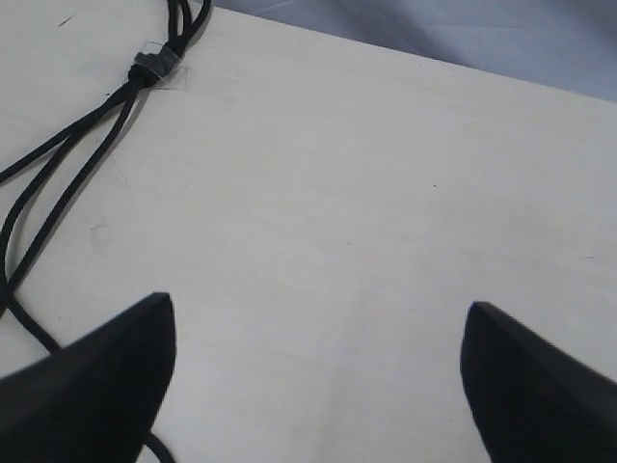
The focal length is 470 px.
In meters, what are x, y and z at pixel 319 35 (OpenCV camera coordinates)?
(0.012, -0.178, 0.478)

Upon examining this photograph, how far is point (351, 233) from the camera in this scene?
0.364 metres

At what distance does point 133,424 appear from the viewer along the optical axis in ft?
0.322

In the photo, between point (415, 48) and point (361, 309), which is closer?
point (361, 309)

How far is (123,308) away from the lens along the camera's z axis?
0.325 meters

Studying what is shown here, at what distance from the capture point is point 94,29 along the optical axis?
46.5 centimetres

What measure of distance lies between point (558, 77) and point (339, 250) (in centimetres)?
50.2

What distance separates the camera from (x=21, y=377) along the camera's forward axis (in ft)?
0.249

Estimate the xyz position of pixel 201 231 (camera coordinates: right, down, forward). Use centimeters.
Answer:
(-8.0, 1.4, 35.8)

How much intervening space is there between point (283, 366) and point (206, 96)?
9.71 inches

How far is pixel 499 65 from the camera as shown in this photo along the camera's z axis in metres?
0.684

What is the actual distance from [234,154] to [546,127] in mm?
278

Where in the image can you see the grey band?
[155, 66]

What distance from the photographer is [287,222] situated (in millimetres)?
366

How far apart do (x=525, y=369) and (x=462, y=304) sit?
0.857 feet

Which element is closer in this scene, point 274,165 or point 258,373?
point 258,373

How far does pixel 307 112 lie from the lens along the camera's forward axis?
1.392 feet
